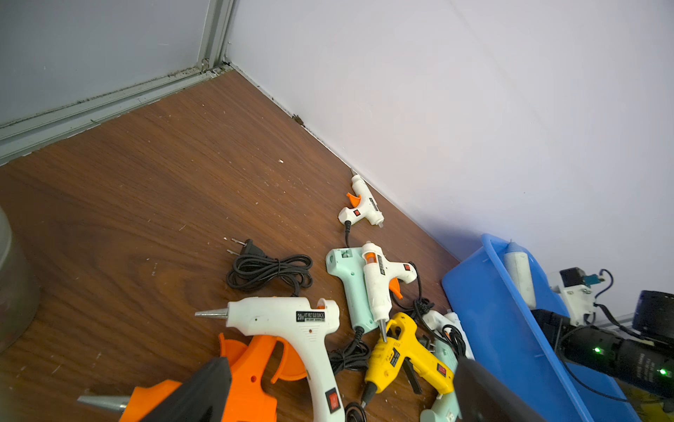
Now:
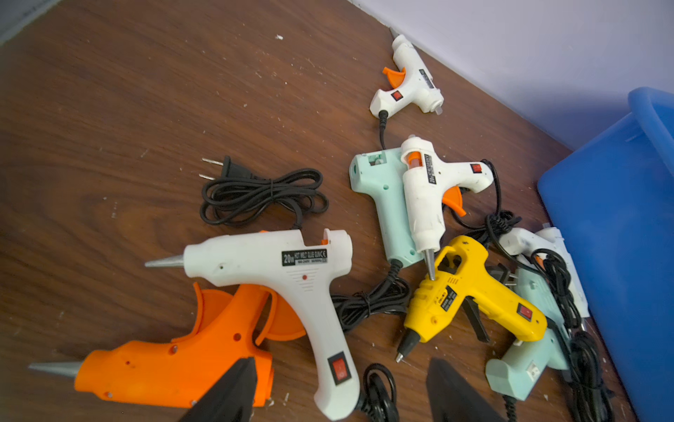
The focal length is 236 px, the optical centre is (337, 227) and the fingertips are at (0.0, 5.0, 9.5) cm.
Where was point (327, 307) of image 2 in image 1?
[324, 354]
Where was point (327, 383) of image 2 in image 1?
[324, 411]
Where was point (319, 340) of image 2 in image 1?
[318, 379]
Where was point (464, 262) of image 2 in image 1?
[403, 331]
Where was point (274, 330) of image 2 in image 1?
[285, 372]
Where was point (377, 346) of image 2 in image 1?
[345, 397]
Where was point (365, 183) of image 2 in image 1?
[339, 269]
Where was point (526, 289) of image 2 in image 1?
[441, 355]
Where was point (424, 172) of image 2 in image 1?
[378, 267]
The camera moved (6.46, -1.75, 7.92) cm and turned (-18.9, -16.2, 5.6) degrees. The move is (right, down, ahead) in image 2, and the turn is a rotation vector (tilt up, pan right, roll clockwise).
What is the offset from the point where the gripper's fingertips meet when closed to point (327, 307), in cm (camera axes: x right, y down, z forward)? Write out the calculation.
Same point in image 1: (324, 354)
Lens distortion: small
Corrected for the turn = (324, 354) rotated by (18.9, 16.2, -5.6) degrees = (398, 265)
Disparity in x = 398 - 327 = 71 px
Pixels from centre = 398 - 337 = 61 px
Depth = (focal length * move right - pixels from centre * move ahead) / disparity = (236 * 6.46 - 61 * 7.92) / 71 = (1524.56 - 483.12) / 71 = 1041.44 / 71 = 14.7 cm
Right of the camera ≈ -0.6 cm
Down from the camera ≈ 4.6 cm
From the fingertips = (right, down, depth) - fingertips = (-0.6, 4.6, 14.7) - (0.0, 5.0, 9.5) = (-0.6, -0.4, 5.2) cm
Is that point where the fingertips would close? no
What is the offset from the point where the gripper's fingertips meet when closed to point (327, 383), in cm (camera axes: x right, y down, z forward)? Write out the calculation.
Same point in image 1: (324, 411)
Lens distortion: small
Corrected for the turn = (324, 411) rotated by (18.9, 16.2, -5.6) degrees = (401, 309)
Disparity in x = 401 - 327 = 74 px
Pixels from centre = 401 - 337 = 64 px
Depth = (focal length * move right - pixels from centre * move ahead) / disparity = (236 * 6.46 - 64 * 7.92) / 74 = (1524.56 - 506.88) / 74 = 1017.68 / 74 = 13.8 cm
Right of the camera ≈ -0.6 cm
Down from the camera ≈ 8.4 cm
From the fingertips = (right, down, depth) - fingertips = (-0.6, 8.4, 13.8) - (0.0, 5.0, 9.5) = (-0.6, 3.4, 4.3) cm
Is that point where the fingertips would close? no
